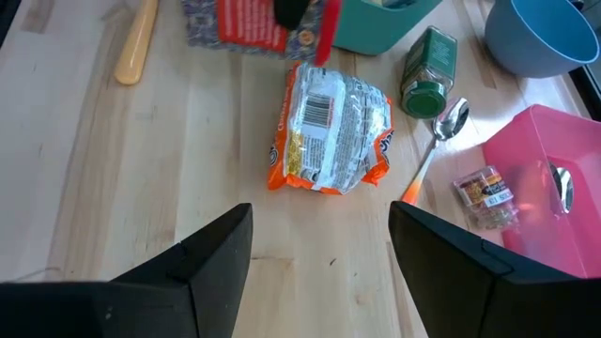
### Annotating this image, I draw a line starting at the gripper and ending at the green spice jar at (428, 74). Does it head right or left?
right

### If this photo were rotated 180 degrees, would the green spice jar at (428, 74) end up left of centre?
yes

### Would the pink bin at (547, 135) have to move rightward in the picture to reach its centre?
no

